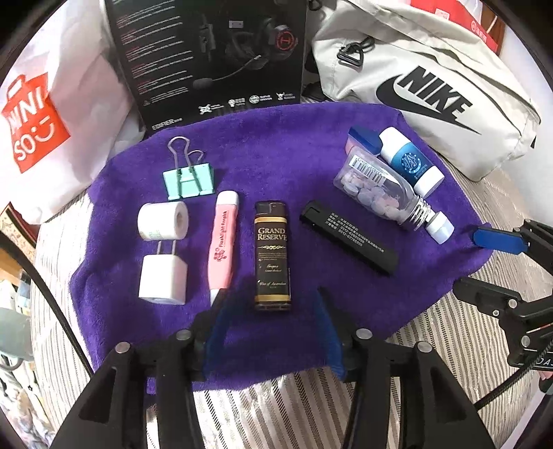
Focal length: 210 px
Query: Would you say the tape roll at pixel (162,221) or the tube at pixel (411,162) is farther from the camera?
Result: The tube is deeper.
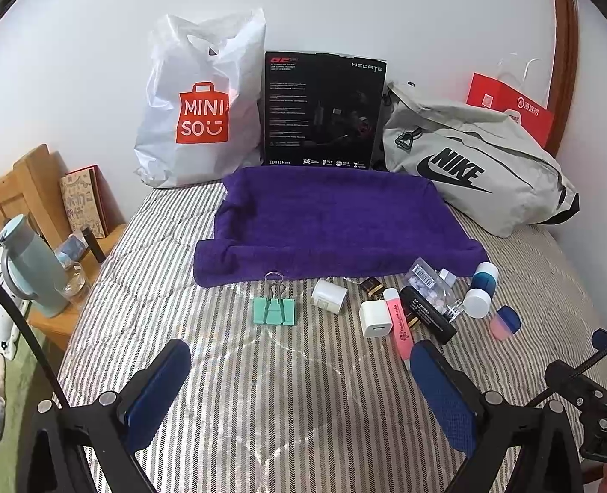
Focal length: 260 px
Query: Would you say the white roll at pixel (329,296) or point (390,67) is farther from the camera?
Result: Point (390,67) is deeper.
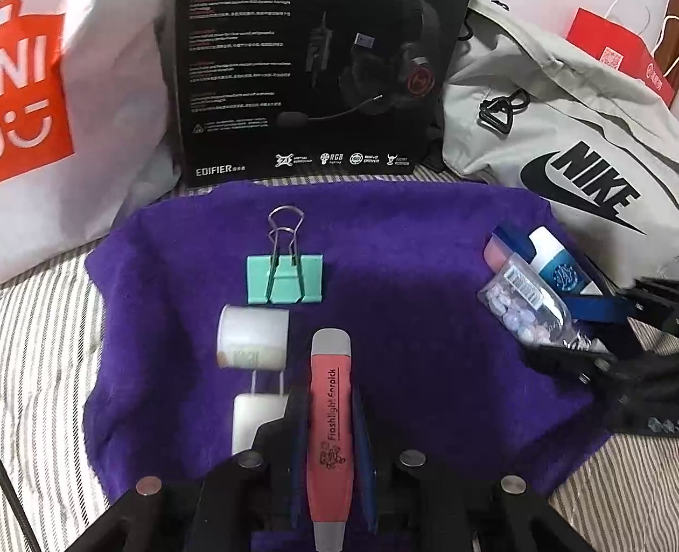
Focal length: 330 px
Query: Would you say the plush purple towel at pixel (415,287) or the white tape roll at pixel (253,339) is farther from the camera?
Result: The plush purple towel is deeper.
